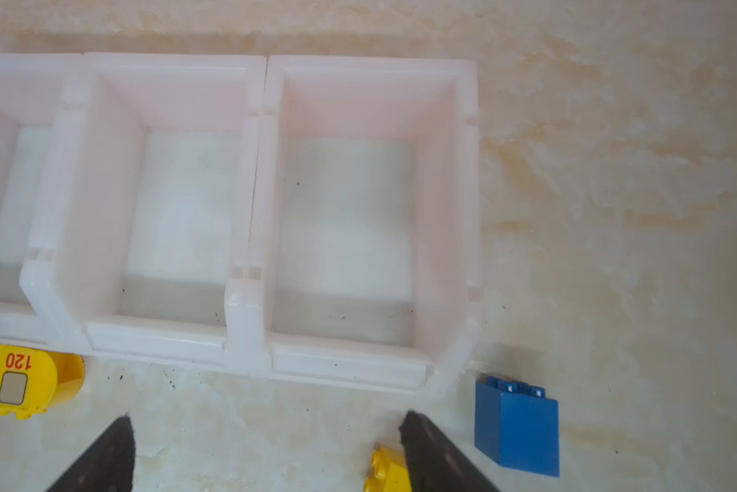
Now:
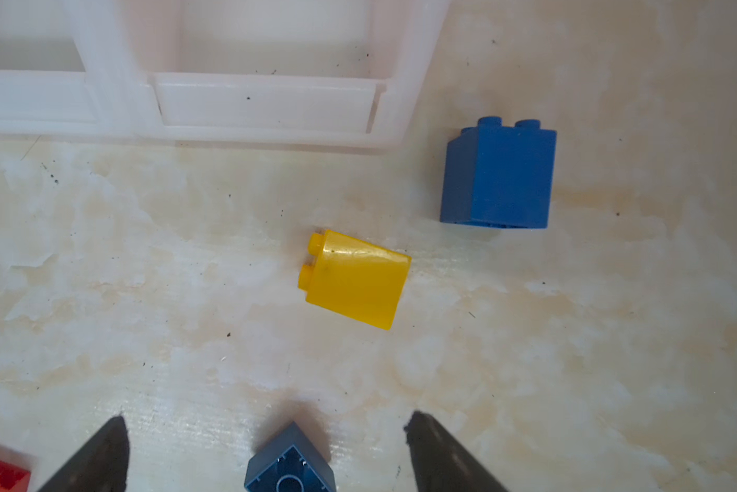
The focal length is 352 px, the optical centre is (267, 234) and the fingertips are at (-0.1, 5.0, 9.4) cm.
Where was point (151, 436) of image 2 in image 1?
out of view
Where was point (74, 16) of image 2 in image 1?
[232, 320]
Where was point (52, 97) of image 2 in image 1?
[196, 349]
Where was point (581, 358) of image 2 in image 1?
out of view
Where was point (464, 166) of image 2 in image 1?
[491, 415]
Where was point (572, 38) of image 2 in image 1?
[562, 310]
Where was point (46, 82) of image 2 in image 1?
[195, 342]
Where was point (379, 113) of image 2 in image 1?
[429, 382]
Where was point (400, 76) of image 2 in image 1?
[445, 364]
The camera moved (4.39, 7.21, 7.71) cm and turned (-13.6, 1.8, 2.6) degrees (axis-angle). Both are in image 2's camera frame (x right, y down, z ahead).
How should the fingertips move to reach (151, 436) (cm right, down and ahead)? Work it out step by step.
Match in image 1: out of view, so can't triangulate
Depth by eye ≈ 19.4 cm
Right of the camera ≈ -6.4 cm
Down from the camera ≈ 10.5 cm
From the fingertips = (right, down, depth) - fingertips = (-6.4, 10.5, 19.4) - (-0.1, 5.0, 9.4) = (-6.3, 5.5, 10.0) cm
Would closing now pinch that exact spot? no
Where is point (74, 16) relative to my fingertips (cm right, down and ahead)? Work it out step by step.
Match in image 1: (232, 320)
Lens distortion: small, but non-square pixels can throw off triangulation
Depth by eye ≈ 12.3 cm
Right of the camera ≈ -6.8 cm
Down from the camera ≈ -7.1 cm
From the fingertips = (right, down, depth) - fingertips = (-6.8, -7.1, 12.3) - (-0.1, 5.0, 9.4) = (-6.7, -12.1, 2.9) cm
Would closing now pinch that exact spot? no
